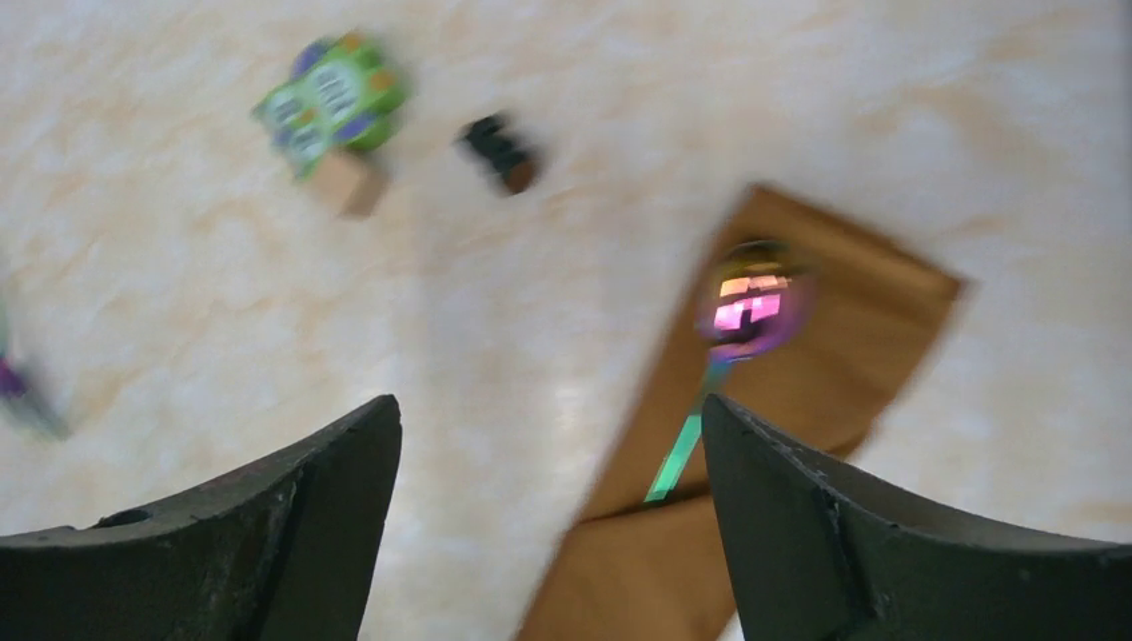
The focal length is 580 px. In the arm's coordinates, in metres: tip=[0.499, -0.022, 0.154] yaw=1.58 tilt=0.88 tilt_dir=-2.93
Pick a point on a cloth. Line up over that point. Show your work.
Cloth: at (634, 586)
Spot straight below the gripper: (620, 362)
Gap right in the picture: about 0.010 m
Gap up in the picture: about -0.099 m
Picture right, in the arm's axes = (cos(yaw), sin(yaw)) = (cos(1.58), sin(1.58)) = (-0.009, 1.000)
Picture up, in the arm's axes = (-sin(yaw), cos(yaw)) = (-1.000, -0.009)
Move = gap right * picture right + gap up * picture up = 0.010 * (-0.009, 1.000) + (-0.099) * (-1.000, -0.009) = (0.099, 0.011) m
New position = tip + move = (0.499, -0.022) + (0.099, 0.011) = (0.598, -0.011) m
Distance to move = sqrt(0.099^2 + 0.011^2) = 0.100 m
Already lined up (within 0.02 m)? 0.100 >= 0.02, so no
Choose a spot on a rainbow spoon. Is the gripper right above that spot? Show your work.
Rainbow spoon: at (760, 286)
Spot straight below the gripper: (620, 362)
Gap right in the picture: about 0.062 m
Gap up in the picture: about 0.035 m
Picture right, in the arm's axes = (cos(yaw), sin(yaw)) = (cos(1.58), sin(1.58)) = (-0.009, 1.000)
Picture up, in the arm's axes = (-sin(yaw), cos(yaw)) = (-1.000, -0.009)
Move = gap right * picture right + gap up * picture up = 0.062 * (-0.009, 1.000) + 0.035 * (-1.000, -0.009) = (-0.036, 0.062) m
New position = tip + move = (0.499, -0.022) + (-0.036, 0.062) = (0.463, 0.040) m
Distance to move = sqrt((-0.036)^2 + 0.062^2) = 0.072 m
Lined up (within 0.02 m)? 0.072 >= 0.02, so no
